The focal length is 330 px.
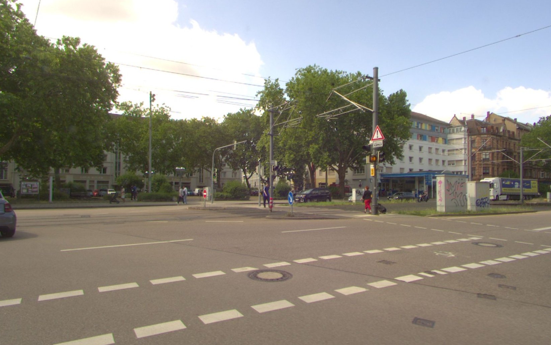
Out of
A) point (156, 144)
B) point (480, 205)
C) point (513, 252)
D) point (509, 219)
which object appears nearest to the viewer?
point (513, 252)

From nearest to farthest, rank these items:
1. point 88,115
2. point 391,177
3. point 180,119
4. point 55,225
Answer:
point 55,225
point 88,115
point 180,119
point 391,177

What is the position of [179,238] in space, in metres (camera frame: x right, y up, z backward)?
(-2.68, -1.78, -9.19)

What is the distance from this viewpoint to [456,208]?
1879 cm

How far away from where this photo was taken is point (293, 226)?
12354 millimetres

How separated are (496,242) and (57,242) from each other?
40.6 ft

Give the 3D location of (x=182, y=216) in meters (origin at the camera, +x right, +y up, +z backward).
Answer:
(-4.44, -2.03, -15.62)

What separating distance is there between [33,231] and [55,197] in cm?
2980

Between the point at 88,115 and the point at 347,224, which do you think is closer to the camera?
the point at 347,224

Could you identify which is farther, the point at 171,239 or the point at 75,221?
the point at 75,221

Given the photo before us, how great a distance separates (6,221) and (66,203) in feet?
76.8

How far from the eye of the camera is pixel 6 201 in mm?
8840

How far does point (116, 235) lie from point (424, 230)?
1057 centimetres

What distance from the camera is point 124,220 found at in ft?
44.5

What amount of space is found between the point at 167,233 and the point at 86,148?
107 feet

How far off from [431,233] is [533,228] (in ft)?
19.9

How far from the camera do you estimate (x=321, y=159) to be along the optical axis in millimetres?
46147

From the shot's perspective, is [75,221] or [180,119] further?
[180,119]

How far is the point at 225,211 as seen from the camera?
767 inches

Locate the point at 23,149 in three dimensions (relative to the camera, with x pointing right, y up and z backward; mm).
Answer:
(-28968, 2534, -37972)

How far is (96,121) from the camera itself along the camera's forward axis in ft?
104

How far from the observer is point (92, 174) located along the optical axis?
78794mm

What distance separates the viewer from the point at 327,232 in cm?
1096
